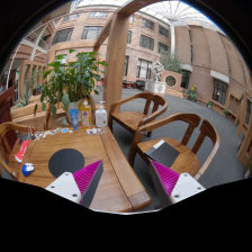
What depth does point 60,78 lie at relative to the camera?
75.4 centimetres

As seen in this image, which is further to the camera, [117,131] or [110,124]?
[117,131]

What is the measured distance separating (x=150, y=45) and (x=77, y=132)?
8929mm

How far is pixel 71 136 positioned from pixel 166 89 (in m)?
7.588

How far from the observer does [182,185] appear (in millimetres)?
74

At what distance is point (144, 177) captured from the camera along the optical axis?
1.005 metres

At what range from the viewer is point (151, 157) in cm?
71.2

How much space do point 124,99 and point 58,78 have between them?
100.9 centimetres

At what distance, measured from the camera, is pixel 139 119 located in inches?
53.36

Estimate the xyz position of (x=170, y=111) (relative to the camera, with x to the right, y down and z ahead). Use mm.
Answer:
(1495, -465, 3074)

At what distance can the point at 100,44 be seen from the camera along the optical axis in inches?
121.36

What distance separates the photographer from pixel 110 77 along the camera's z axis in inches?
61.77

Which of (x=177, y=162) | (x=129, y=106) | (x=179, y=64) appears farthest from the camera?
(x=179, y=64)

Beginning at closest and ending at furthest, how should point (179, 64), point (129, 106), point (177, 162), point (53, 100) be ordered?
1. point (177, 162)
2. point (53, 100)
3. point (129, 106)
4. point (179, 64)

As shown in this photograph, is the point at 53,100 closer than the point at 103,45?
Yes

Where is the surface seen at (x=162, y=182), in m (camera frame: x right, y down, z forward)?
(0.040, 0.062, 0.089)

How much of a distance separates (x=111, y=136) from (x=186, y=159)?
68.8 cm

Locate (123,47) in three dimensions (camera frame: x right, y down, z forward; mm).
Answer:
(-53, -1388, 1339)

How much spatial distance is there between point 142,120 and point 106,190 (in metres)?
0.779

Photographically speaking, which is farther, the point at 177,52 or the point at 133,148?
the point at 177,52

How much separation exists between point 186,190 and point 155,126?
2.841 ft

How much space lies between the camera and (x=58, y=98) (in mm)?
790

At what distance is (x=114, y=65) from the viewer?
1481mm
